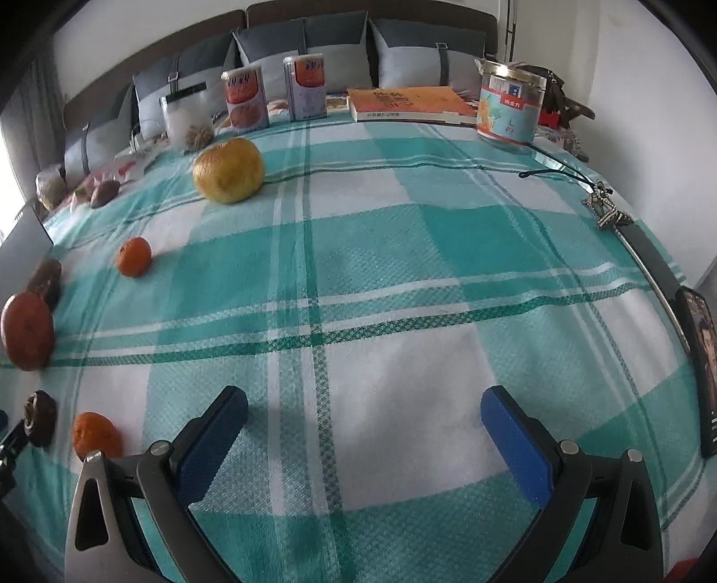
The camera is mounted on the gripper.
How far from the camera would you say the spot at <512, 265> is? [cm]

15.6

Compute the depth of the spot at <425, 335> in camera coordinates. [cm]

12.9

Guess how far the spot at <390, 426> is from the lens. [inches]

4.1

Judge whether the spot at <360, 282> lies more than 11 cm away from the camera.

Yes.

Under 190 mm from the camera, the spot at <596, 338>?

Yes.

